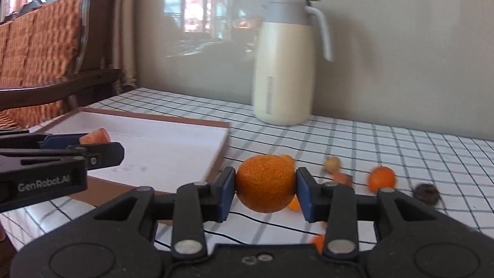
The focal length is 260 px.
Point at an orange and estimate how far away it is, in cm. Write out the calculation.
Location: (265, 180)
Endpoints: (265, 155), (265, 212)
Size in pixels = 212 - 155 = 57 px
Actual size ≈ 3.1 cm
Depth = focal length · actual size / size in pixels = 260 · 3.1 / 57 = 14.1 cm
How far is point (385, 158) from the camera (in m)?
0.435
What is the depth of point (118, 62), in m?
0.794
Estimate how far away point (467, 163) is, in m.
0.403
